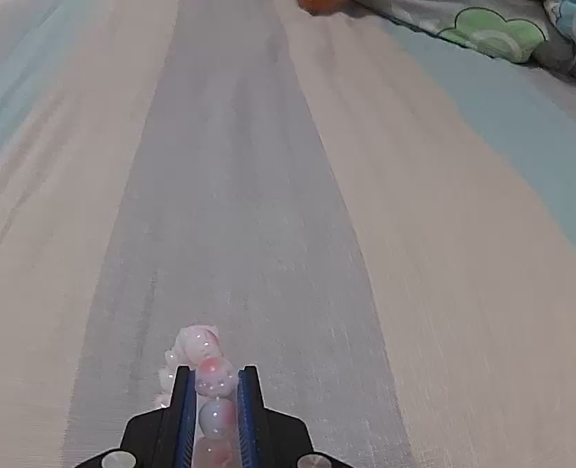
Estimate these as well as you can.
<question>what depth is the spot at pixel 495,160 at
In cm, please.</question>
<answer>30.8 cm</answer>
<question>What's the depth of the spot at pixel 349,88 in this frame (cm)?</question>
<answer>39.3 cm</answer>
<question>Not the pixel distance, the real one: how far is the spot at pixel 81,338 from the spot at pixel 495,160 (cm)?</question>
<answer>31.2 cm</answer>
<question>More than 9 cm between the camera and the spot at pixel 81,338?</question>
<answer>Yes</answer>
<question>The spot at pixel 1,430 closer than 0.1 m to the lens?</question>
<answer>No</answer>
